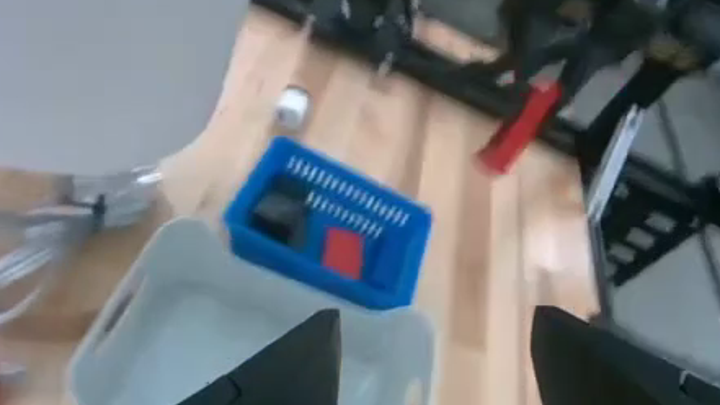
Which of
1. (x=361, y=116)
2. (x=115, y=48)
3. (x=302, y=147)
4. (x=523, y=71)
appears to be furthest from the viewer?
(x=361, y=116)

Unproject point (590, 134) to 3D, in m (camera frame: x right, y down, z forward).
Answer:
(0.329, -0.097, 0.740)

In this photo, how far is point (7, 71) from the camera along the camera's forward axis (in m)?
0.195

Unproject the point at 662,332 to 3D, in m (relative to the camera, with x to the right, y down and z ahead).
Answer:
(1.185, 0.507, 1.958)

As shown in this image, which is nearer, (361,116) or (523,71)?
(523,71)

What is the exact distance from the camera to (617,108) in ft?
2.306

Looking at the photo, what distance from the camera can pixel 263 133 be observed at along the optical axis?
554 mm

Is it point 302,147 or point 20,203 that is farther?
point 302,147

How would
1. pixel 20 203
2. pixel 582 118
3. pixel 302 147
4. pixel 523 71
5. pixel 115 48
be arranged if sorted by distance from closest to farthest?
pixel 115 48 → pixel 523 71 → pixel 20 203 → pixel 302 147 → pixel 582 118

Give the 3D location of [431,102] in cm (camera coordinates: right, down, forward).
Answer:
(9.8, -13.4, 71.6)

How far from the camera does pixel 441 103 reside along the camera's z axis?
0.722 m

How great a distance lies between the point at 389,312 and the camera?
0.383 m

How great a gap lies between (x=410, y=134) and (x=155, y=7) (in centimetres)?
46.8

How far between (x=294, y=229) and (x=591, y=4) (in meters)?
0.283

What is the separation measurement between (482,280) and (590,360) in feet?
1.533

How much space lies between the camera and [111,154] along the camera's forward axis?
232 mm

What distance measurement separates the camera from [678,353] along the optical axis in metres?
1.906

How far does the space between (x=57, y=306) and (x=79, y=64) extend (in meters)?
0.197

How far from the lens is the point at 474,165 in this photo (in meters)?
0.657

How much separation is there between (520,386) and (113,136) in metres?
0.393

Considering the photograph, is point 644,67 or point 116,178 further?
point 644,67

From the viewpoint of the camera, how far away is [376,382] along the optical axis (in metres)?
0.408

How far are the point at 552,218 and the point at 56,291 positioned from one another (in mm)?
530
